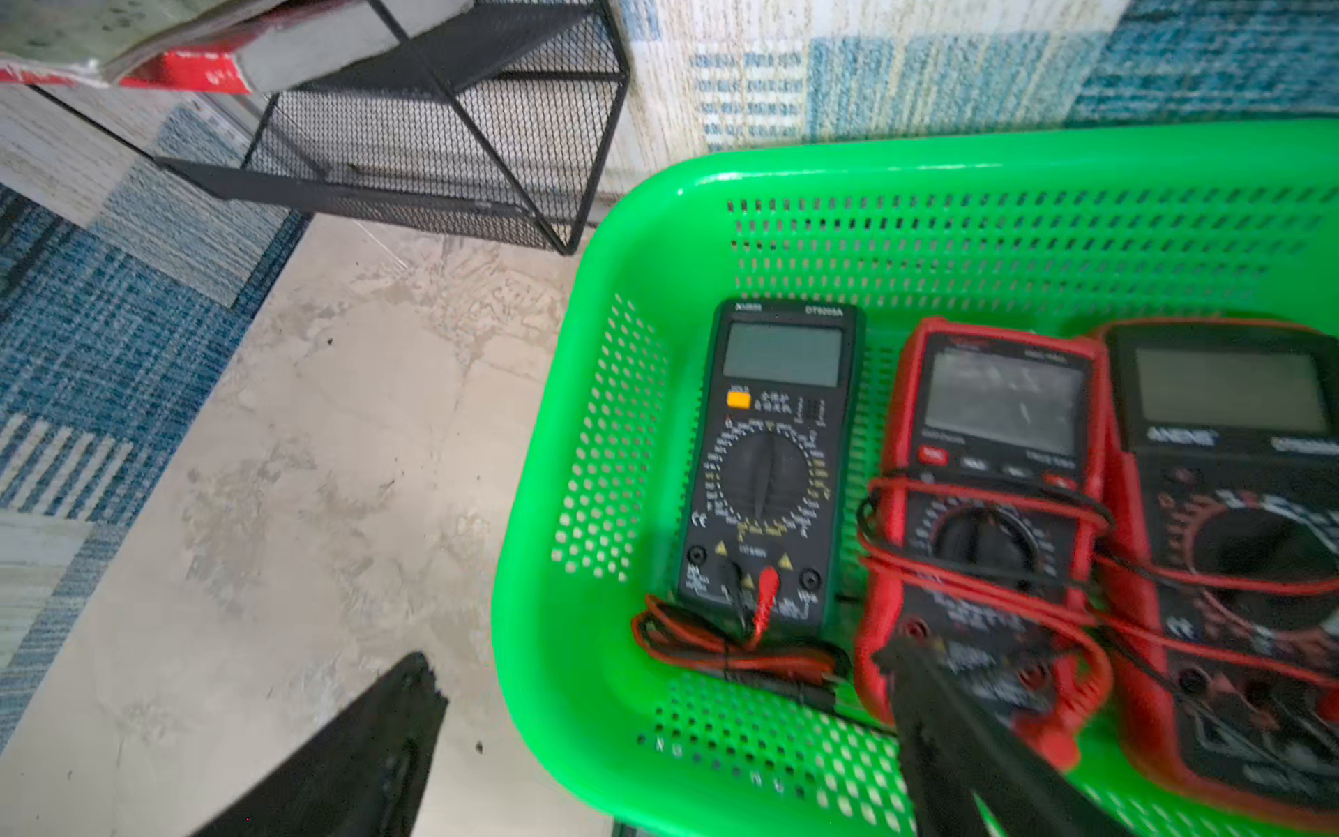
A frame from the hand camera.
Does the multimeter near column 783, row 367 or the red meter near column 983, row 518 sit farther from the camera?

The multimeter, by depth.

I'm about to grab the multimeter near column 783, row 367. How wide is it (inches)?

My estimate is 3 inches.

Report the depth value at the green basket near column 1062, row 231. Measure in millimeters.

221 millimeters.

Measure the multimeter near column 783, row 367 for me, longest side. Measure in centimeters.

It comes to about 16 centimeters.

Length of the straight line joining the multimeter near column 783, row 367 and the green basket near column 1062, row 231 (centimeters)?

Around 14 centimeters, point to point.

